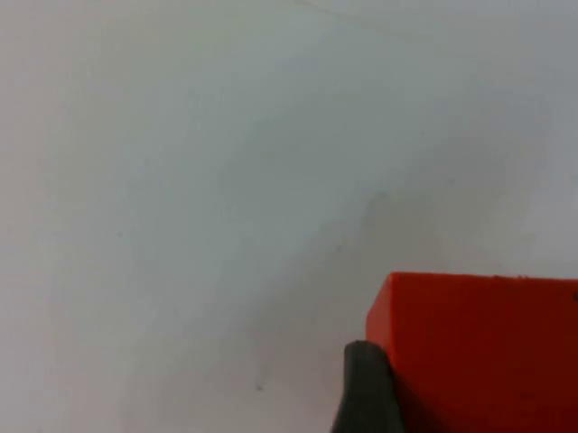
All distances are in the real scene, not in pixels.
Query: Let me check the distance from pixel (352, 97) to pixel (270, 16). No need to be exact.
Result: around 0.05 meters
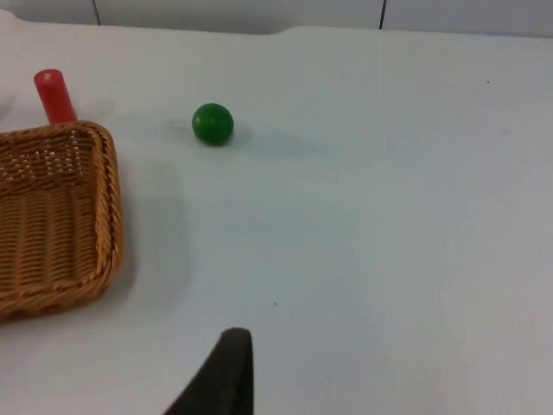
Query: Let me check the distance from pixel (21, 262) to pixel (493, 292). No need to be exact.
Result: around 0.40 meters
